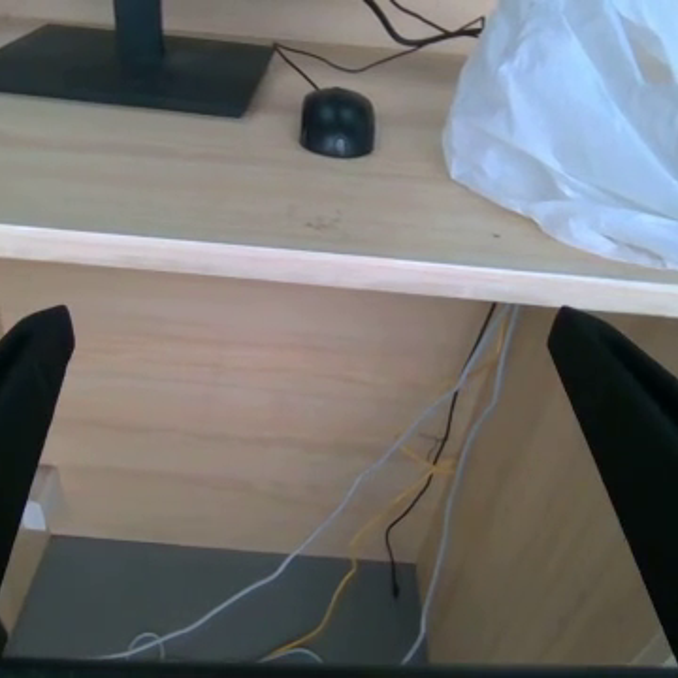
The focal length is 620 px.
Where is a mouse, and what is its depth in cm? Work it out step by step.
Position in the image: (336, 113)
Edges: (302, 123), (373, 123)
Size in the image = 373 − 302 = 71 px
Physical size ≈ 4.6 cm
Distance = focal length × physical size / size in the image = 620 × 4.6 / 71 = 40.2 cm
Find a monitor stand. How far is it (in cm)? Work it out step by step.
Position in the image: (127, 66)
Edges: (16, 40), (267, 66)
Size in the image = √((267 − 16)² + (66 − 40)²) = 252 px
Physical size ≈ 21.6 cm
Distance = focal length × physical size / size in the image = 620 × 21.6 / 252 = 53.1 cm
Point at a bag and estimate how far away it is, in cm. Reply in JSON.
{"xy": [658, 130], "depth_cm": 28.1}
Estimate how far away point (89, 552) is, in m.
1.120
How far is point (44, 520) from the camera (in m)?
1.076
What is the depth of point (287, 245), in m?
0.300
